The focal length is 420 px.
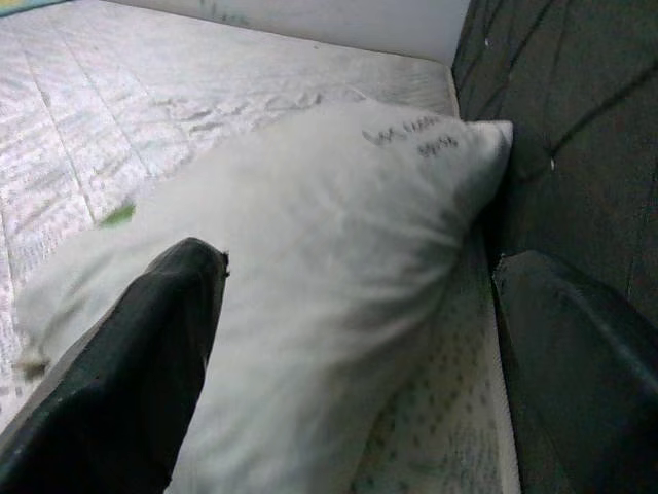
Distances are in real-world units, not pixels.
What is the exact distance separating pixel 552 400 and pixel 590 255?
314mm

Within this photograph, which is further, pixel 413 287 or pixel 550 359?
pixel 413 287

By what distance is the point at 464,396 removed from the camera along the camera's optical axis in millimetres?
424

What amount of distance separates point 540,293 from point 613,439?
0.090 feet

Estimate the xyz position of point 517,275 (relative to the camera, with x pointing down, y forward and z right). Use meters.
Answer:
(0.007, 0.094, 0.041)

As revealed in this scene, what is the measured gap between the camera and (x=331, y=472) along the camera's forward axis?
0.253 m

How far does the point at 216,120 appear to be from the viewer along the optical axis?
0.842 meters

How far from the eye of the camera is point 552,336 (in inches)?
3.14

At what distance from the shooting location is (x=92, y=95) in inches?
34.01

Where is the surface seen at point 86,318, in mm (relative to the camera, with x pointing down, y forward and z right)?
(54, 305, -175)

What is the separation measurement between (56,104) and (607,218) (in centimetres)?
91.8

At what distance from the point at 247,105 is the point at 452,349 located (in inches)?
27.04

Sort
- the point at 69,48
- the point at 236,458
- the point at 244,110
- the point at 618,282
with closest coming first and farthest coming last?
the point at 236,458 < the point at 618,282 < the point at 244,110 < the point at 69,48

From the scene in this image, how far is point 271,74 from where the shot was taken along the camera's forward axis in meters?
1.078

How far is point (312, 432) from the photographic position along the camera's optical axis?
251 mm

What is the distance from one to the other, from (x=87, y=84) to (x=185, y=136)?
1.008ft

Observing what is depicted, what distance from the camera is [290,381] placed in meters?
0.258

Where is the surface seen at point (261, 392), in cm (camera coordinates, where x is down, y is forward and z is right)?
(8.9, 25.3, -4.1)

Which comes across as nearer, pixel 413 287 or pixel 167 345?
pixel 167 345

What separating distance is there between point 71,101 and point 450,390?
33.74 inches

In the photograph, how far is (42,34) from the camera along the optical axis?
3.604 ft

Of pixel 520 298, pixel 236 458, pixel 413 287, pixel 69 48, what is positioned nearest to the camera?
pixel 520 298

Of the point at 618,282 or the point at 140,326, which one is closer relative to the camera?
the point at 140,326
